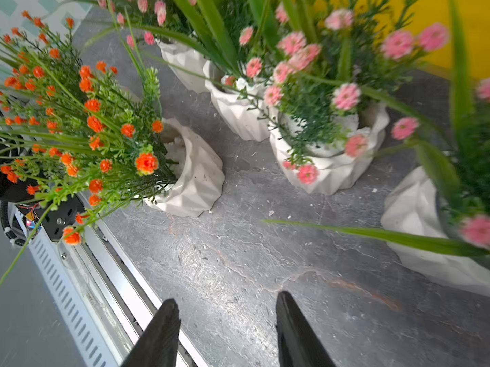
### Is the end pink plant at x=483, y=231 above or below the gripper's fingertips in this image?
above

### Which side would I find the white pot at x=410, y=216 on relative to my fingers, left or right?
right

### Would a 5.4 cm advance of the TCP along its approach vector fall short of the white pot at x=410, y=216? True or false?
true

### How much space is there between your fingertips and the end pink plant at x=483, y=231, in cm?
9.8

